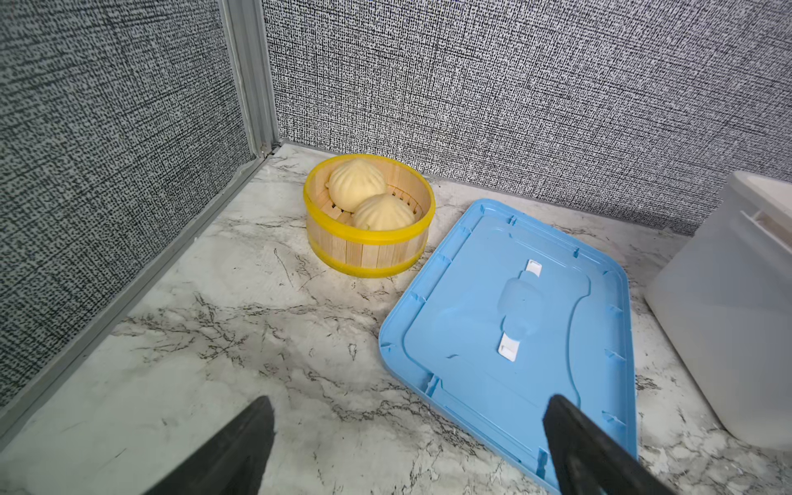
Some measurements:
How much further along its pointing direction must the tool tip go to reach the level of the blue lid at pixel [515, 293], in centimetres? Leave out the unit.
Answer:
23.1
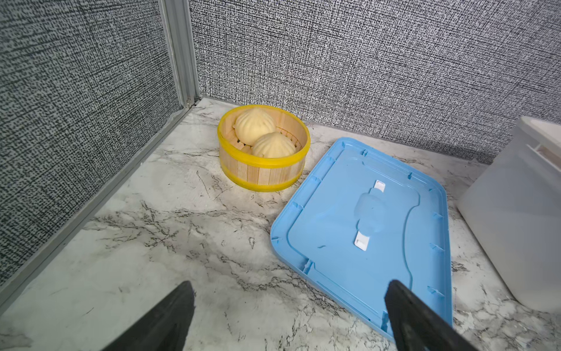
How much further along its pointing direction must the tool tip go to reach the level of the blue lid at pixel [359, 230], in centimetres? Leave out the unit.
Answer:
18.1
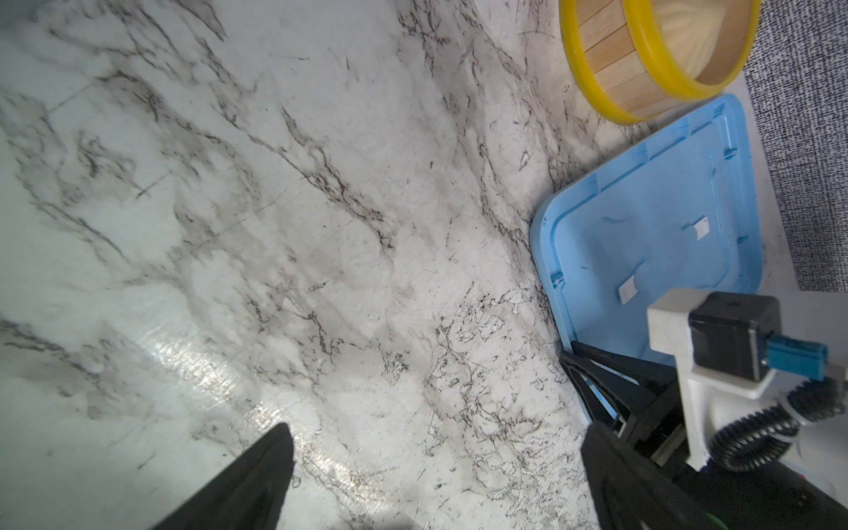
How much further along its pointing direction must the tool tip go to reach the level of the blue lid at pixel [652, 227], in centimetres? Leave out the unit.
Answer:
23.3
